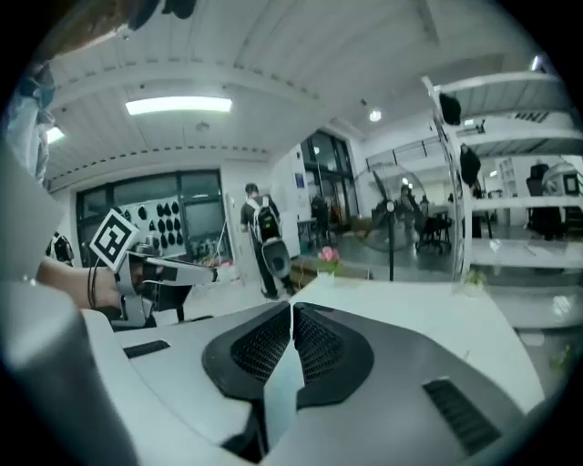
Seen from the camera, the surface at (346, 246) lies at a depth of 3228 millimetres.
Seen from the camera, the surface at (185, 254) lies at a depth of 2448 millimetres.
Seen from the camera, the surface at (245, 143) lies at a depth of 2581 millimetres.
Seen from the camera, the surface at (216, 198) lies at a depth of 2880 millimetres.
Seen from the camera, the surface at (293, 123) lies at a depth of 2185 millimetres.
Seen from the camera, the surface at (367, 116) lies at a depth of 4272 millimetres.
